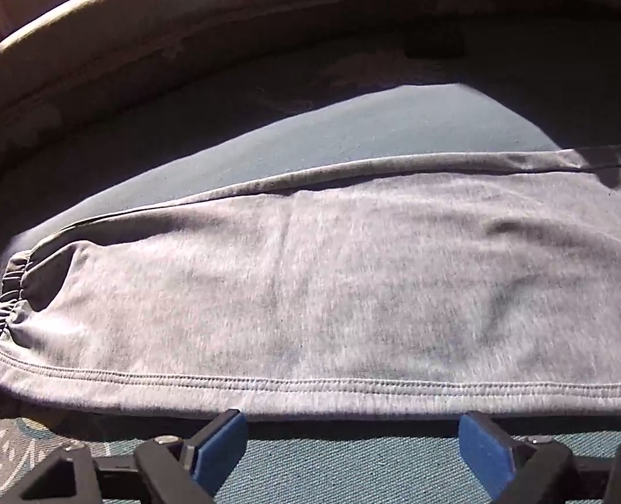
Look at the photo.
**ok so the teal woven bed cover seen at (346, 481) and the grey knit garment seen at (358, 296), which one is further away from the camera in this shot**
The grey knit garment is farther.

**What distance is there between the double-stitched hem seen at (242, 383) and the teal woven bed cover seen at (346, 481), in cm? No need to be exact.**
Somewhere around 7 cm.

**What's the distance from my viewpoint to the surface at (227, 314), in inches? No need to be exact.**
Maybe 10 in.

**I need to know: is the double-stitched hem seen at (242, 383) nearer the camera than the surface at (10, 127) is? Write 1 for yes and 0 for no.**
1

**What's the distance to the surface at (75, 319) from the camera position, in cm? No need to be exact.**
Approximately 27 cm.

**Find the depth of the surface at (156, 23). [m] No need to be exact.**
It's about 0.52 m away.

